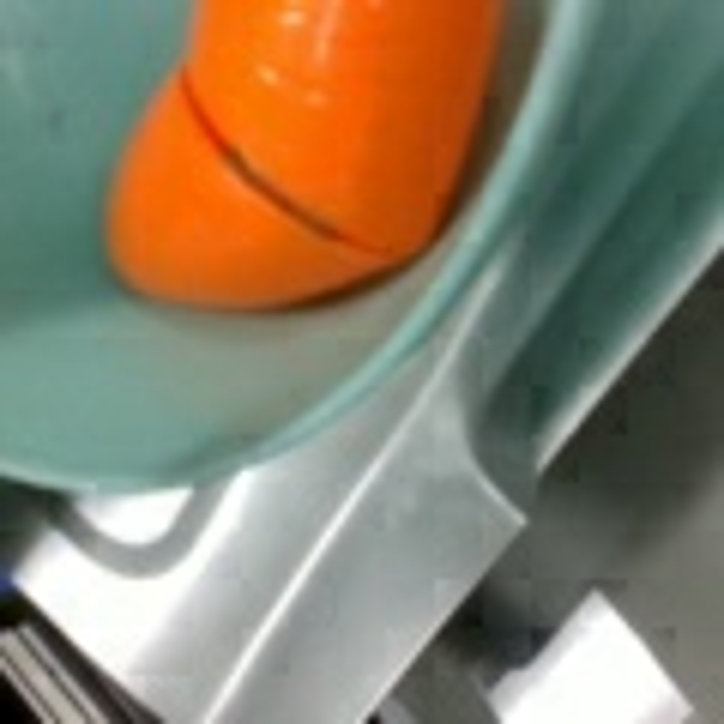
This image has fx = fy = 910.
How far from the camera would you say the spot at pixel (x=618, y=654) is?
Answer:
20.8 cm from the camera.
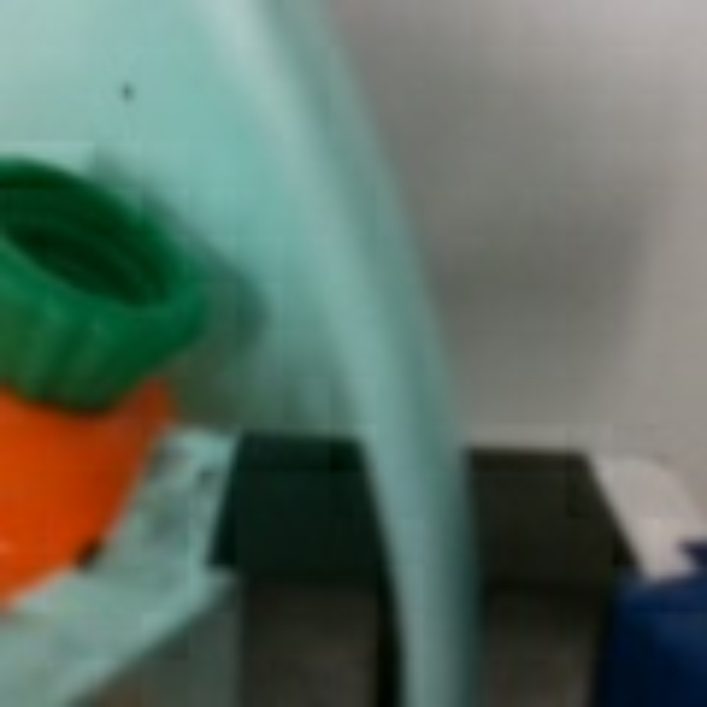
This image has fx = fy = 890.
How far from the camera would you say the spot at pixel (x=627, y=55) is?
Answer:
16.2 cm from the camera.
